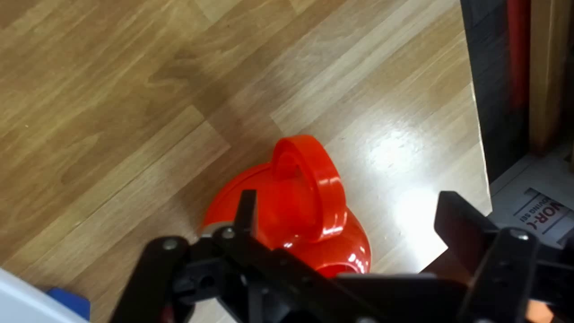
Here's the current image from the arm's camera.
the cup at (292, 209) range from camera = 20 cm
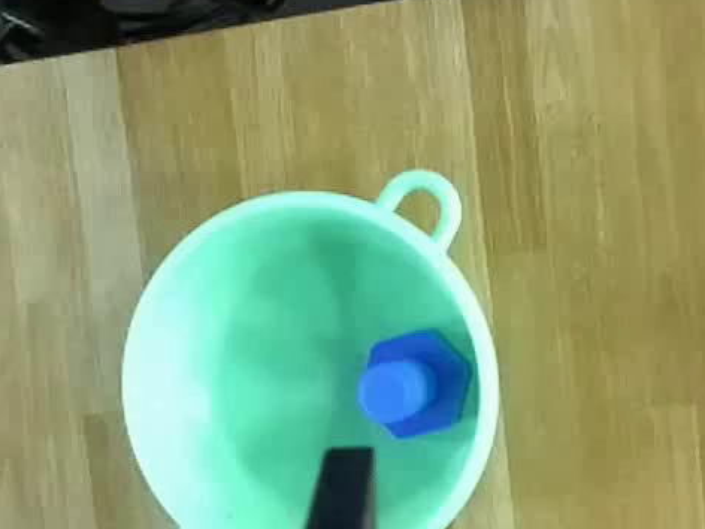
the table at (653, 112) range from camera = 46 cm
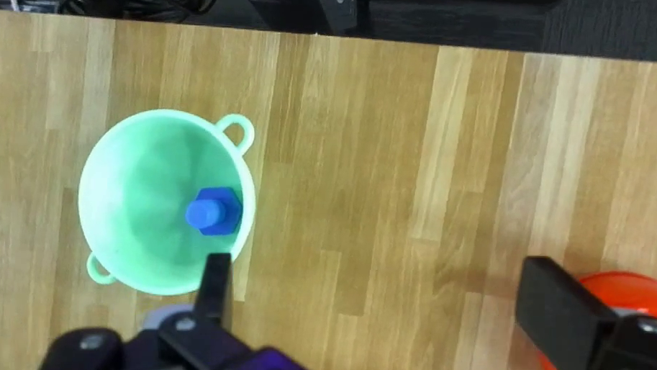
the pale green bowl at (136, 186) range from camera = 48 cm
